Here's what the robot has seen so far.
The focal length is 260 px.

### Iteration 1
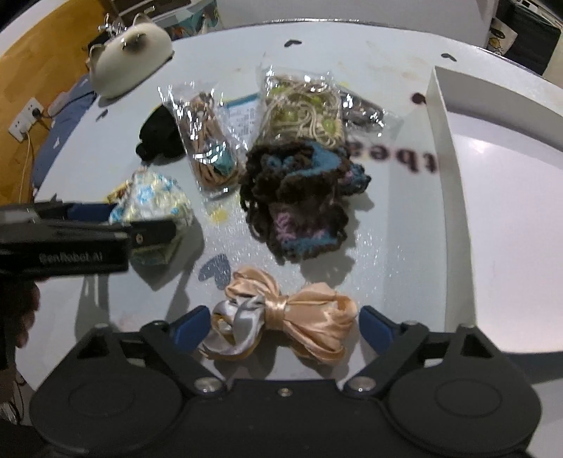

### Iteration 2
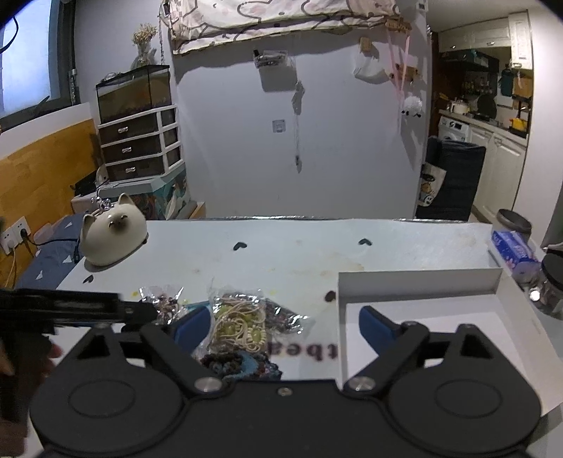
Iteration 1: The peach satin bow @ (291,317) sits 14cm from the camera.
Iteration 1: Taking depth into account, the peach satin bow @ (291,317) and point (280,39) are 43cm apart.

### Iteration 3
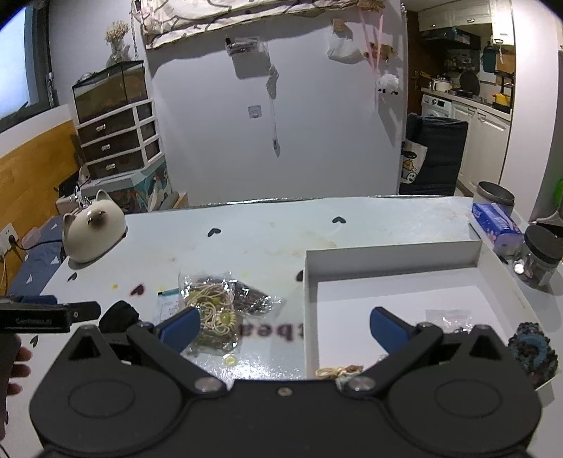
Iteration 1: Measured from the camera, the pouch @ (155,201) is 18cm away.
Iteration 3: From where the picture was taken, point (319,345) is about 31cm away.

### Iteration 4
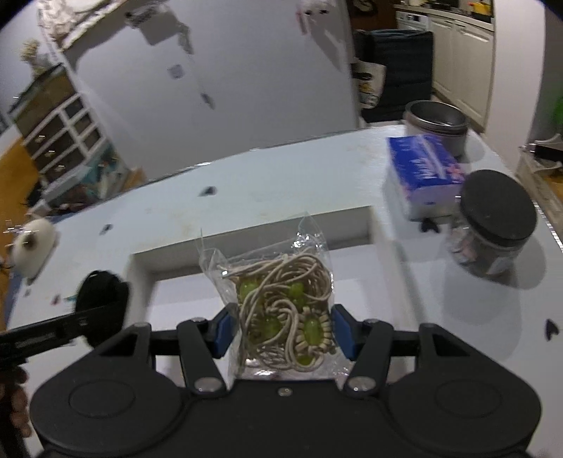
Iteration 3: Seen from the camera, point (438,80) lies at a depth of 212cm.

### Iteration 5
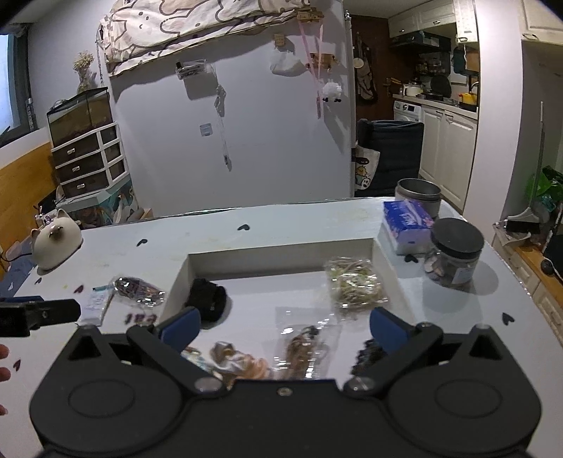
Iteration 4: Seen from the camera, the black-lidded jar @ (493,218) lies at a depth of 19cm.
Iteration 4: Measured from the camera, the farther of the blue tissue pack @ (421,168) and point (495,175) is the blue tissue pack @ (421,168).
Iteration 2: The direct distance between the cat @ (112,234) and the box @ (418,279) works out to 60cm.
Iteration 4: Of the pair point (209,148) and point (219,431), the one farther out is point (209,148).
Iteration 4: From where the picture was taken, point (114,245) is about 43cm away.
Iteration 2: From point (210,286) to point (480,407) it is 44cm.
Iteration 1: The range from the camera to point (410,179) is 21cm.
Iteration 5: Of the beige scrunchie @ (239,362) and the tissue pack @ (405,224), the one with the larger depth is the tissue pack.
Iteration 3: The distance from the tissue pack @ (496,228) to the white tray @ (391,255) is 24cm.
